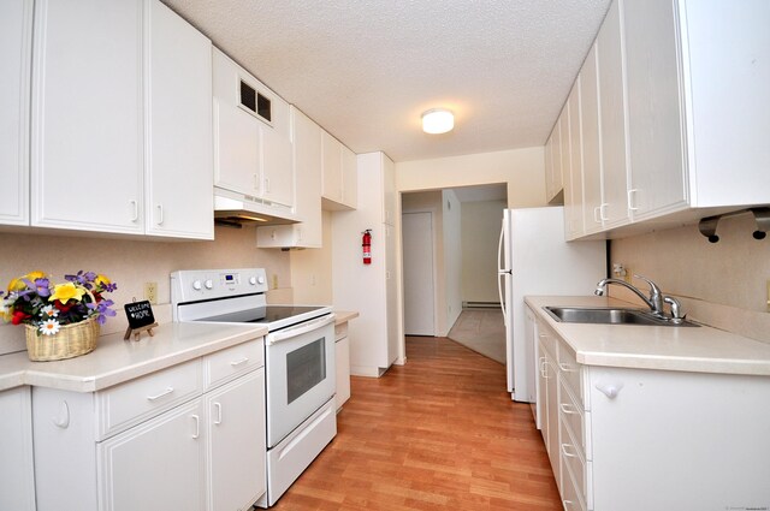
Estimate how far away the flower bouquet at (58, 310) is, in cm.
108.5
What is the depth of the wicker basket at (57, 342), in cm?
109.0
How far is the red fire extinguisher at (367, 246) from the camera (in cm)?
350.4
